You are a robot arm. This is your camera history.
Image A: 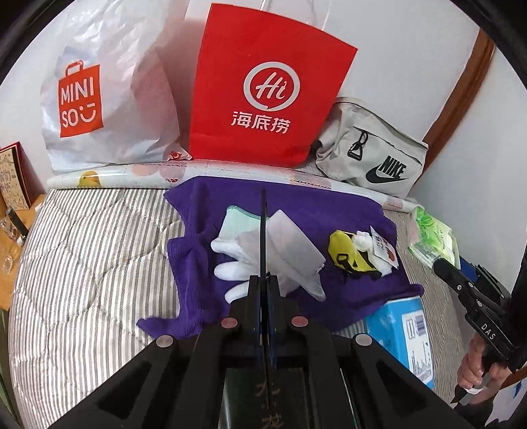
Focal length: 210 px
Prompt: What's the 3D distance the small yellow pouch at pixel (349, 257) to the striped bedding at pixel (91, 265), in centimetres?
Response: 34.5

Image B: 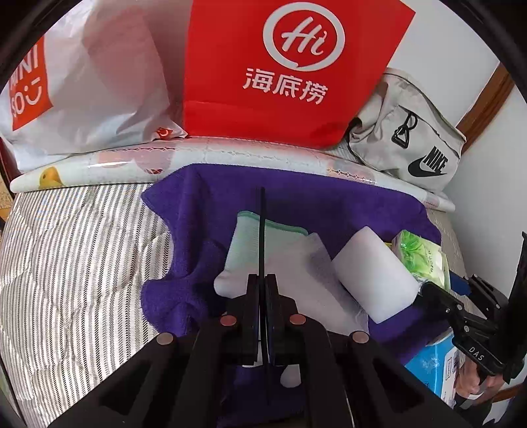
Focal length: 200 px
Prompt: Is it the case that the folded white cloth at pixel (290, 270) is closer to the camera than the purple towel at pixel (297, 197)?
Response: yes

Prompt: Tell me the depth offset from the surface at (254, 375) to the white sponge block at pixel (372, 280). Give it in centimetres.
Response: 2.0

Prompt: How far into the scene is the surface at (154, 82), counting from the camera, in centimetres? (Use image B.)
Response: 15.4

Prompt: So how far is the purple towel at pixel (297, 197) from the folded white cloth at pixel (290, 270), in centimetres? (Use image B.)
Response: 8.0

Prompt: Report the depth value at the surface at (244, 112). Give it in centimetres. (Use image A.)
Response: 29.6

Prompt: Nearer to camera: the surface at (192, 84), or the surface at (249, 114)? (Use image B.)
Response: surface at (192, 84)

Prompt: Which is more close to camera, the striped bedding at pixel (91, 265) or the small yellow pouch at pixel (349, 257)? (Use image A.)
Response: striped bedding

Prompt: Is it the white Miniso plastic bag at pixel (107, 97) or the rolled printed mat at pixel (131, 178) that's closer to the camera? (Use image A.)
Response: white Miniso plastic bag

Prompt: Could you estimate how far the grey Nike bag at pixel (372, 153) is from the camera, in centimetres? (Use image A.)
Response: 37.3

